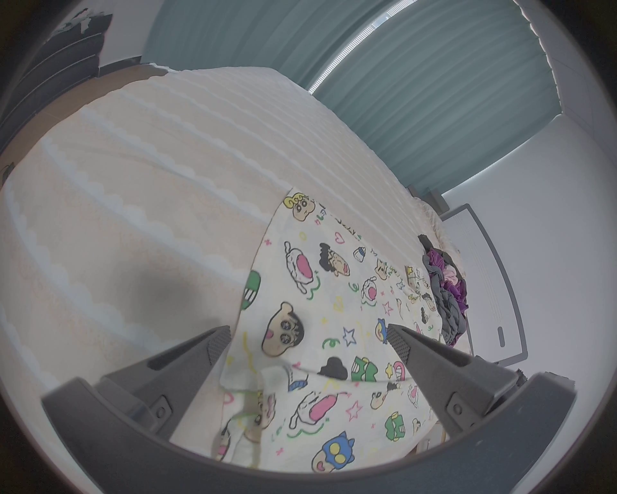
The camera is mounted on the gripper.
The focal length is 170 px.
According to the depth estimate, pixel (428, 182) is 1.50 m from the camera.
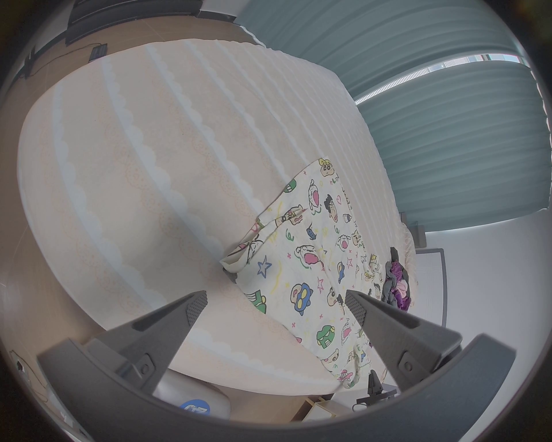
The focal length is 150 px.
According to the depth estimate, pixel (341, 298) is 0.28 m from the camera.
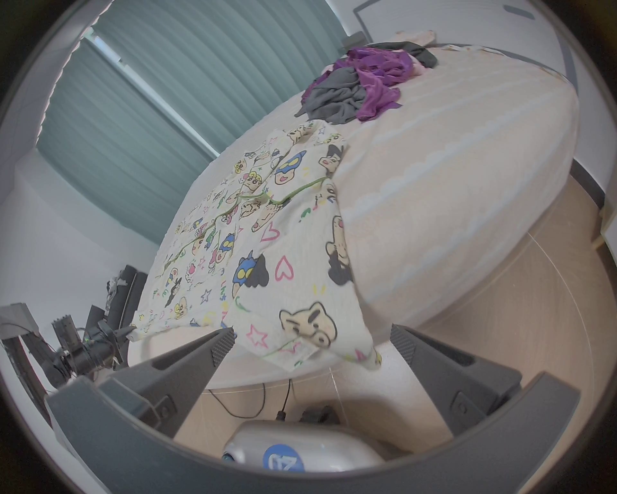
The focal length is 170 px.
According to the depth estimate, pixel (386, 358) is 0.38 m from the camera.
